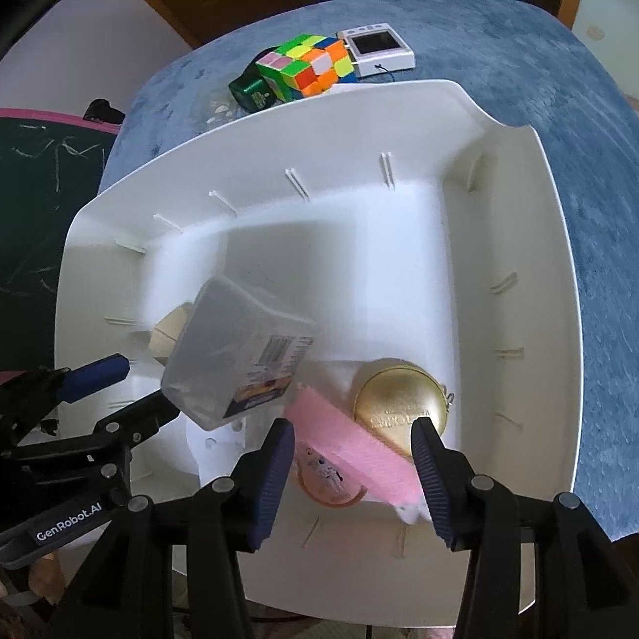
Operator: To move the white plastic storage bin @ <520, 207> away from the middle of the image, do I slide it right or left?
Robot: right
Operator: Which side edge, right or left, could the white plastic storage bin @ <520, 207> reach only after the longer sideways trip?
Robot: left
